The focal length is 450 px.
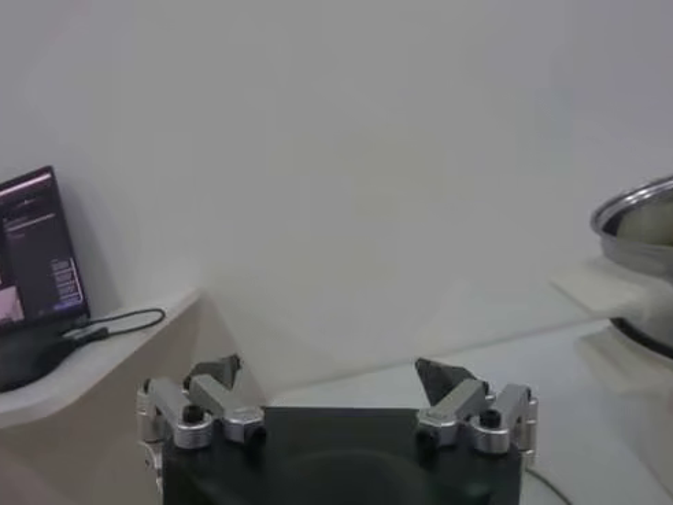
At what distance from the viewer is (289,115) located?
0.657 metres

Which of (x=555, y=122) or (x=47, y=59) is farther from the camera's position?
(x=47, y=59)

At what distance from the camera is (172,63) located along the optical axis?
65.9 centimetres

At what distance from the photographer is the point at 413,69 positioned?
0.631 metres

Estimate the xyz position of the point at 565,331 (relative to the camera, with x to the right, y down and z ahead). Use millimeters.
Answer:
(324, 112, 655)

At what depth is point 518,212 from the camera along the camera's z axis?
0.652 meters

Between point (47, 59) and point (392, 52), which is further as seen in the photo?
point (47, 59)

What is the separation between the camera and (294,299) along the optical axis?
27.86 inches

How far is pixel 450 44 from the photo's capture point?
2.035ft

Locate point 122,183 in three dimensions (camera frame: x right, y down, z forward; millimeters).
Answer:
(-342, -110, 700)

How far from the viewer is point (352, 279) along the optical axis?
69.3cm

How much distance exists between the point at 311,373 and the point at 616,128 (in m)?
0.560

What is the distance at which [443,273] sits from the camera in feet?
2.225

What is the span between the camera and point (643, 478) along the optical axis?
385 millimetres

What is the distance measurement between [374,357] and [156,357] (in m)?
0.367

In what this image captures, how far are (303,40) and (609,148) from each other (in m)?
0.444

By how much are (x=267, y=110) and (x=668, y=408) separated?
568 millimetres

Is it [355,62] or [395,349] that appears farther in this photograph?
[395,349]

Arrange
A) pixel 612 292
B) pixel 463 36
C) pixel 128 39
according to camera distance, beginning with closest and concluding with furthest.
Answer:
pixel 612 292 < pixel 463 36 < pixel 128 39

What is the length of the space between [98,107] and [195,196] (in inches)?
8.14

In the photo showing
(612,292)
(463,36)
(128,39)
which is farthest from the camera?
(128,39)

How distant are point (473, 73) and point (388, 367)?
0.443 m

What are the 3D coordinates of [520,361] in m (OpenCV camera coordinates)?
(0.245, 0.146, 0.616)
